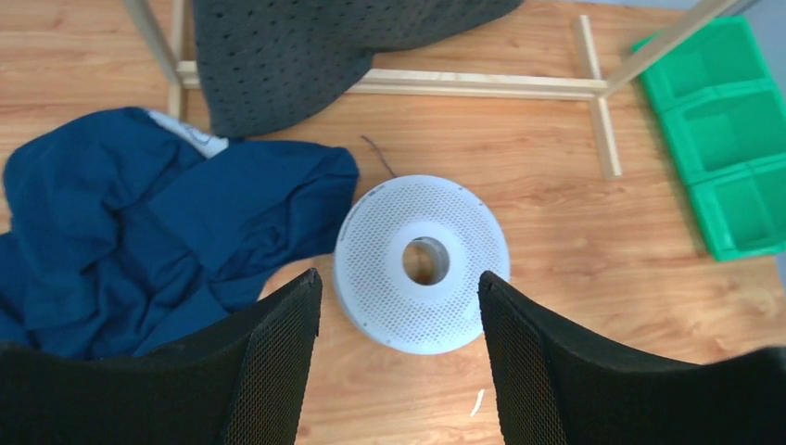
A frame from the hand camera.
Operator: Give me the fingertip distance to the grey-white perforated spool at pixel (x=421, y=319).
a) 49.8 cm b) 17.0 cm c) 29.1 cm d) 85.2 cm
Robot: c)
